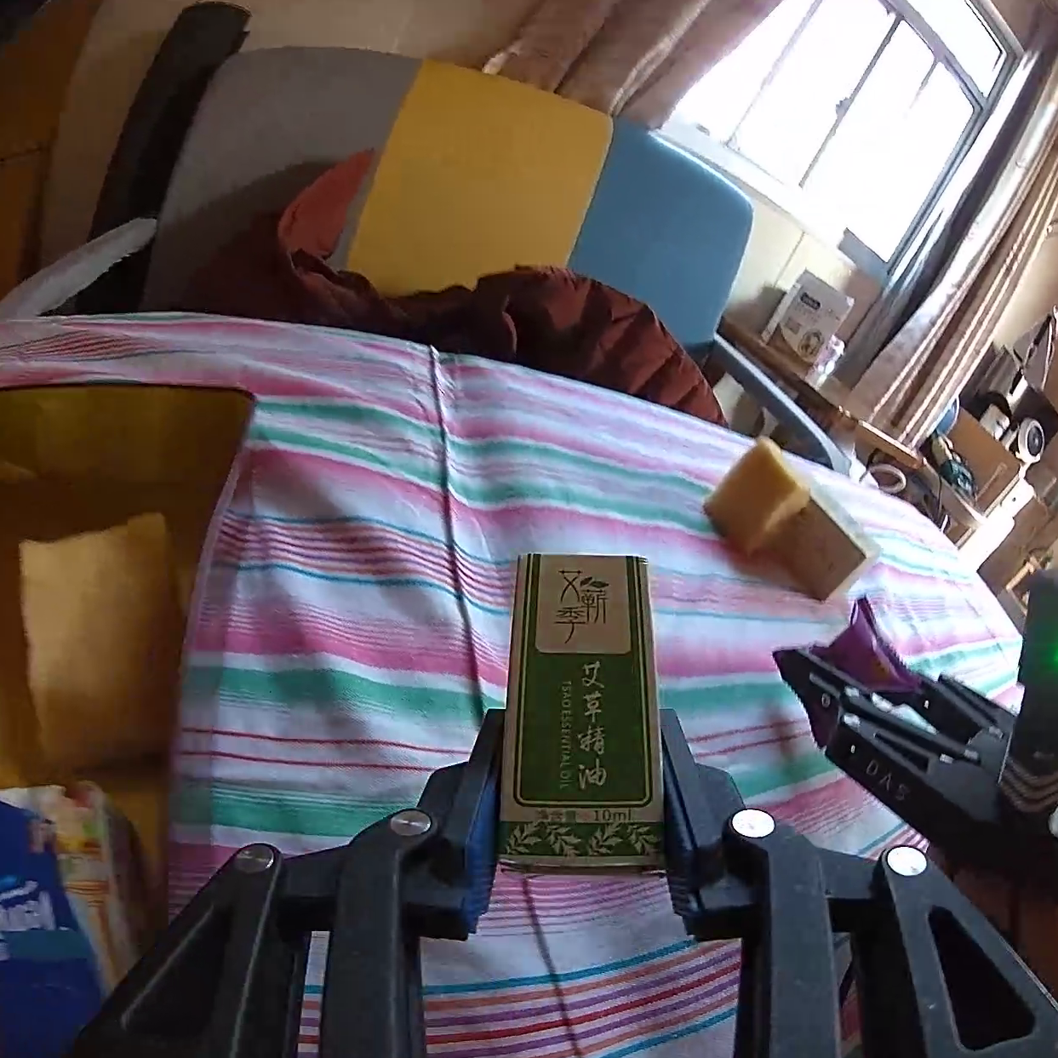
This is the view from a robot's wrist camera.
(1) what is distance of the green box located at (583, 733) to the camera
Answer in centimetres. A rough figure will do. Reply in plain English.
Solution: The depth of the green box located at (583, 733) is 10 centimetres.
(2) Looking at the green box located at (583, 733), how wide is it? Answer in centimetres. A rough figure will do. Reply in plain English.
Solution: The breadth of the green box located at (583, 733) is about 3 centimetres.
